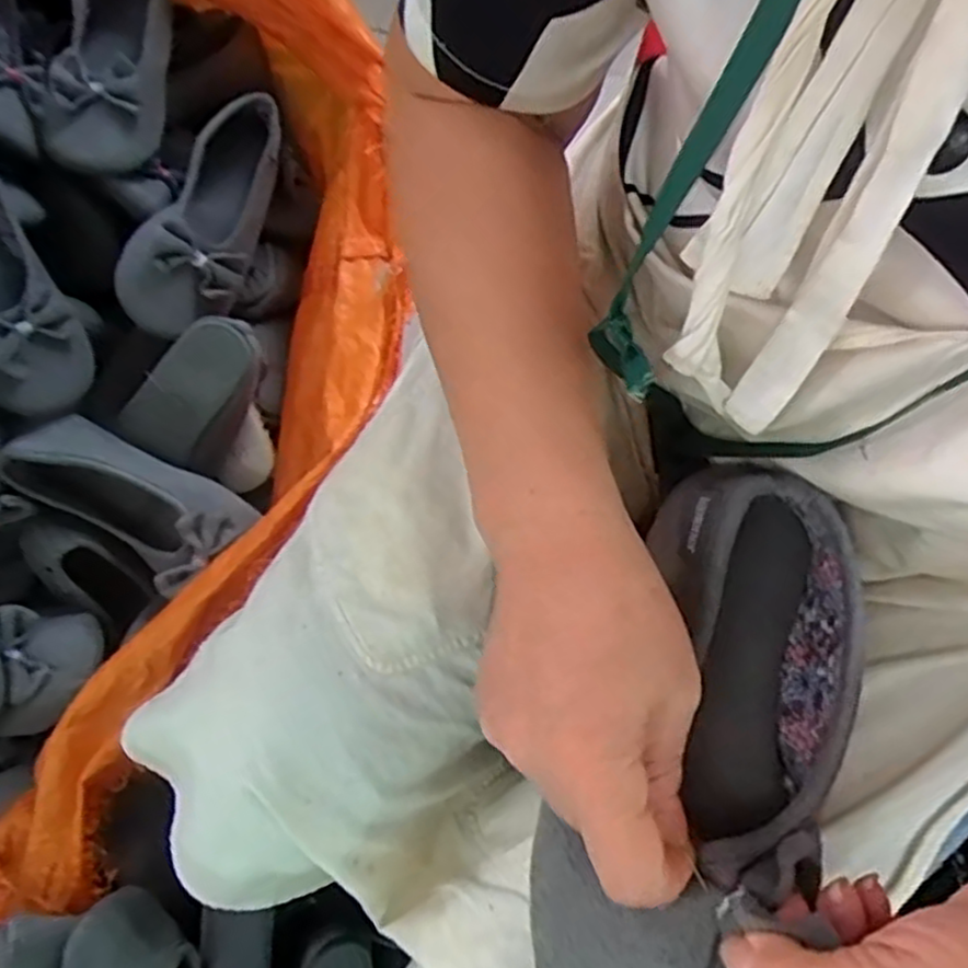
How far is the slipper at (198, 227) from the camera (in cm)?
66.2
